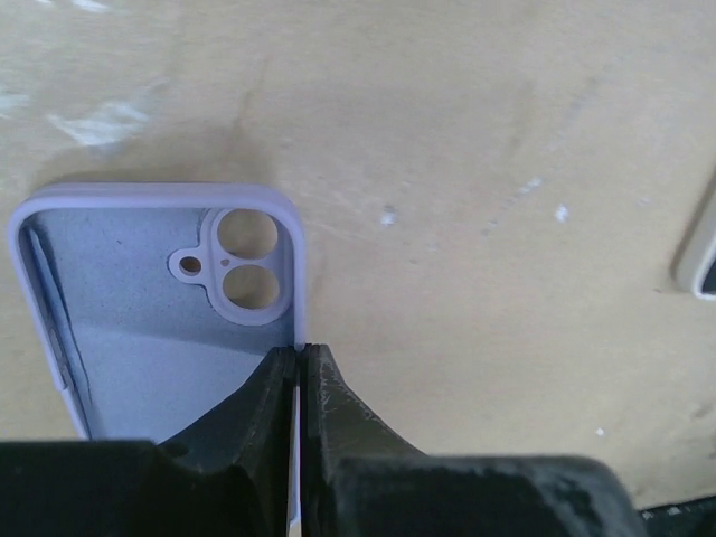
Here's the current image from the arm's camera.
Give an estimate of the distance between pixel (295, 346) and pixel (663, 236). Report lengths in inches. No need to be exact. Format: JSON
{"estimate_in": 7}

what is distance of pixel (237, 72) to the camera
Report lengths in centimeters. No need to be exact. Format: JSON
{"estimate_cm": 12}

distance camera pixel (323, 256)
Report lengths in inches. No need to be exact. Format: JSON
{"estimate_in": 6}

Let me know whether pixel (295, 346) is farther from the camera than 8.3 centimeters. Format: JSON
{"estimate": true}

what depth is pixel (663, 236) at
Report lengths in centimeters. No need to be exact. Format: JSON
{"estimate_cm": 21}

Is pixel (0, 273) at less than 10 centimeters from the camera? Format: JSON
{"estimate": false}

